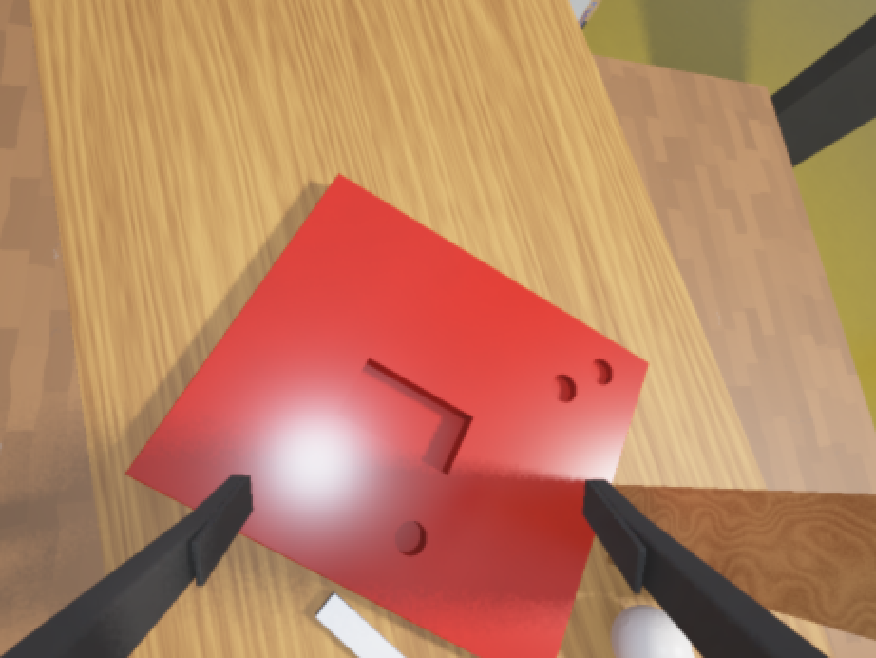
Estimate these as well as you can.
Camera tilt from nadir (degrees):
25
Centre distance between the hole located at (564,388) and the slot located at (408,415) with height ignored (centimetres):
7.0
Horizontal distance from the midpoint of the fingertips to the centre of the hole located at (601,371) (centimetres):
10.5
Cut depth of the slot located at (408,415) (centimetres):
1.0
